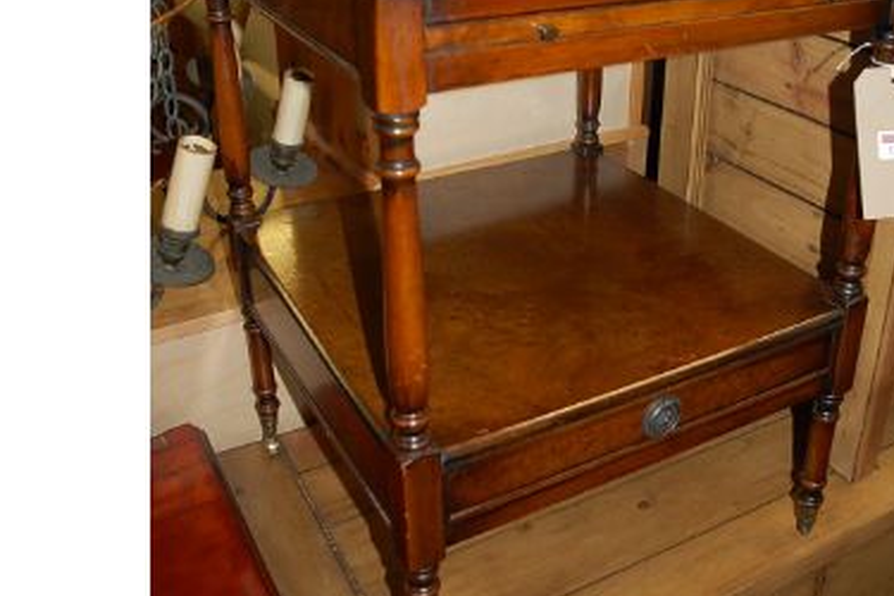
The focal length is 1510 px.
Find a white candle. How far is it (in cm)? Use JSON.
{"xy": [189, 182], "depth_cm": 135.7}
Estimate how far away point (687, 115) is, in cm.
156.2
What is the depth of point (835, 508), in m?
1.477
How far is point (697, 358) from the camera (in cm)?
122.8
